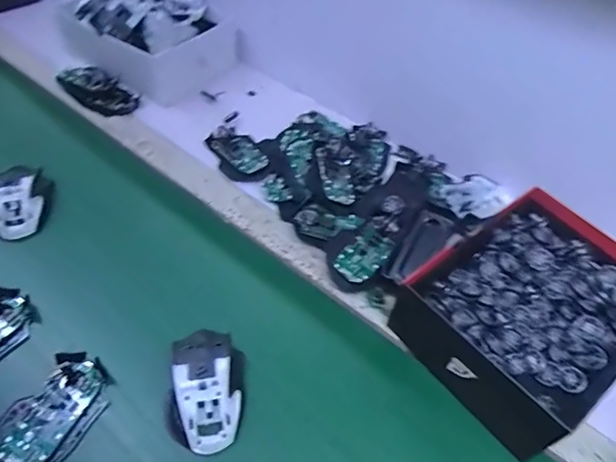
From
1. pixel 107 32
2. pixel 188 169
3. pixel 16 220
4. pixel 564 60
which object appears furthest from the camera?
pixel 564 60

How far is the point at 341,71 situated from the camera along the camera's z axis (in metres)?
0.966

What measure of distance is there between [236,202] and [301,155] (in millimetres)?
110

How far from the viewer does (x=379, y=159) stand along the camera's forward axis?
2.270 feet

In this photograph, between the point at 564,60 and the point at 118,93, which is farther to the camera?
the point at 564,60

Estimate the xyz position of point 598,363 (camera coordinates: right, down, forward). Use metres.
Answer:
(0.307, 0.140, 0.485)

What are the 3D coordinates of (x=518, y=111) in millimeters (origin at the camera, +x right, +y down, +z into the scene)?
(473, -268, 1031)

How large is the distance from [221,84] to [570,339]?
0.679m

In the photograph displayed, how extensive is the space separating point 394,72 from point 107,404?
2.721 feet

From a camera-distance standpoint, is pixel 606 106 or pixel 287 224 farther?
pixel 606 106

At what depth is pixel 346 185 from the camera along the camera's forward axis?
1.987 feet

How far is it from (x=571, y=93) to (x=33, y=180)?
3.387ft

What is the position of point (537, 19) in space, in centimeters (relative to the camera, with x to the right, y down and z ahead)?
(48.5, -44.7, 96.6)

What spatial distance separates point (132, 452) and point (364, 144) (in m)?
0.506

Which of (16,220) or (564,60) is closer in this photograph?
(16,220)

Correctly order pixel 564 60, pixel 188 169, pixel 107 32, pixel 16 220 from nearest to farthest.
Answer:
pixel 16 220, pixel 188 169, pixel 107 32, pixel 564 60

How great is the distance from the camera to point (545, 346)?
0.498 meters

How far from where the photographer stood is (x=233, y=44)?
80.6cm

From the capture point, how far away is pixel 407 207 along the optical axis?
591 mm

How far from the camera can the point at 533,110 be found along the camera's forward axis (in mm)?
1026

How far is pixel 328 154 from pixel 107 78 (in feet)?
1.279

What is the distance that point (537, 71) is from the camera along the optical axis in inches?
39.19

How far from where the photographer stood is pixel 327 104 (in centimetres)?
99.1
